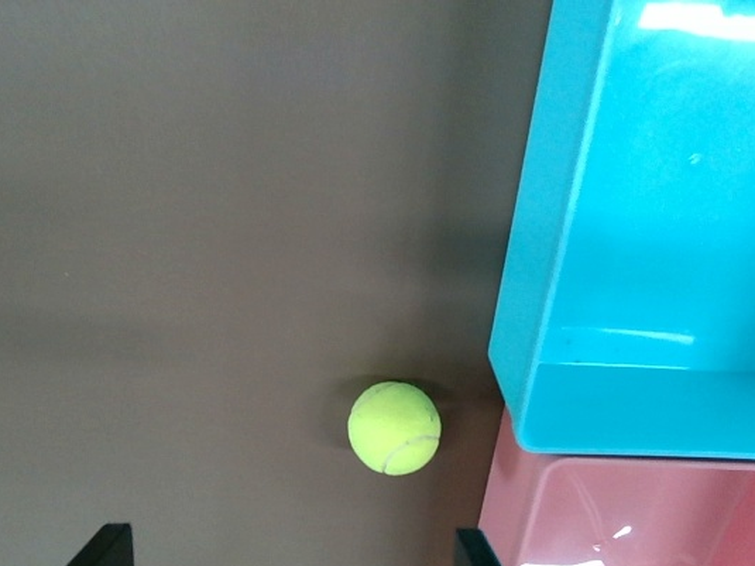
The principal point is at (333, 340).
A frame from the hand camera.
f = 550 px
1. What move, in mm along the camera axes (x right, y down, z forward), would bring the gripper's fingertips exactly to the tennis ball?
(54, -4, 226)
